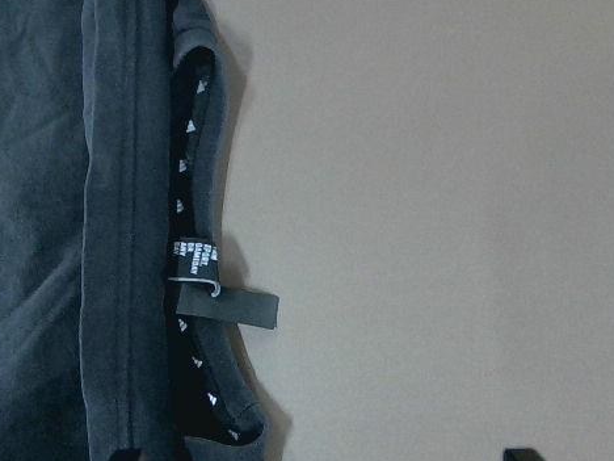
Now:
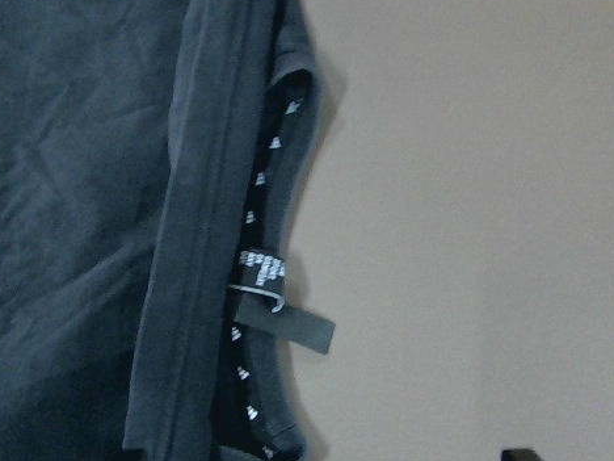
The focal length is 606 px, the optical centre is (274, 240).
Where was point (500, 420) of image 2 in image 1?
[354, 433]
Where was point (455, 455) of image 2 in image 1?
out of view
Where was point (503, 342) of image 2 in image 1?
[345, 356]
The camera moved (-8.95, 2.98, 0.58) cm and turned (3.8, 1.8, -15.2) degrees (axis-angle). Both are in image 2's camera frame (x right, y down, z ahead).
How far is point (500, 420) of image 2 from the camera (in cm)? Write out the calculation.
Match in image 1: (354, 433)
Lens distortion: small
Without the rotation = (354, 433) rotated by (-3.8, -1.8, 15.2) degrees = (277, 490)
Shift in x = 277 - 500 = -223 px
Pixels from centre = 277 - 274 = 3 px
Depth = (focal length * move right - pixels from centre * move ahead) / shift = (606 * (-8.95) - 3 * 0.58) / (-223) = (-5423.7 - 1.74) / (-223) = -5425.44 / (-223) = 24.3 cm
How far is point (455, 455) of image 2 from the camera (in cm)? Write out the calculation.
Match in image 1: out of view, so can't triangulate
Depth by eye ≈ 24.2 cm
